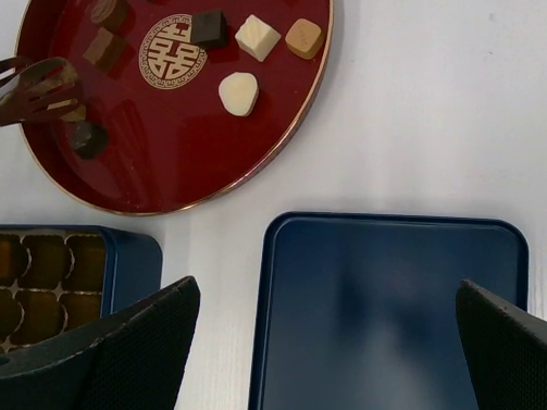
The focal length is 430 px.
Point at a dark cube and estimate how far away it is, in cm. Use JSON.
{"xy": [209, 26], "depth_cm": 34.5}
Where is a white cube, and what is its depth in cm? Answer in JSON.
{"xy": [256, 37], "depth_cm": 33.6}
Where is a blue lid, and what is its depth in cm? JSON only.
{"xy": [364, 402], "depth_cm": 29.8}
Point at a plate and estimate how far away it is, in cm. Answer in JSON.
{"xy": [177, 151], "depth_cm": 35.8}
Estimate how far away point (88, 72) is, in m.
0.393
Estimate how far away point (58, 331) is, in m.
0.317
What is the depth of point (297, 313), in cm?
31.7
